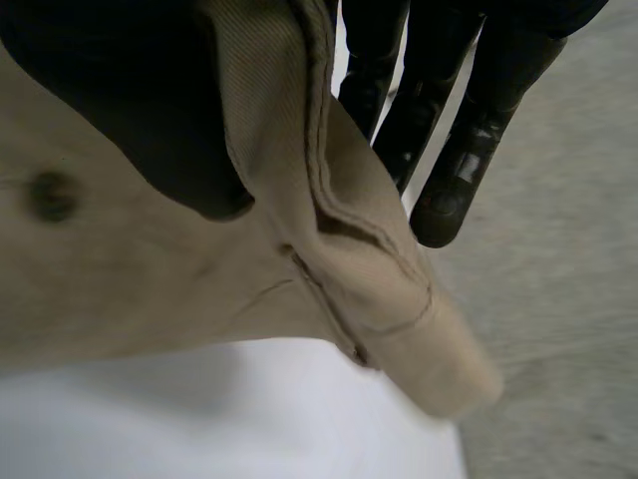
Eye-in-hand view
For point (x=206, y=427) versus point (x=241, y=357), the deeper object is point (x=241, y=357).
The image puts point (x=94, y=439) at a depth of 158 mm.
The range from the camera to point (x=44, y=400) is 148 mm.
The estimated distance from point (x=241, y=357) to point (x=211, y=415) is 38 mm.
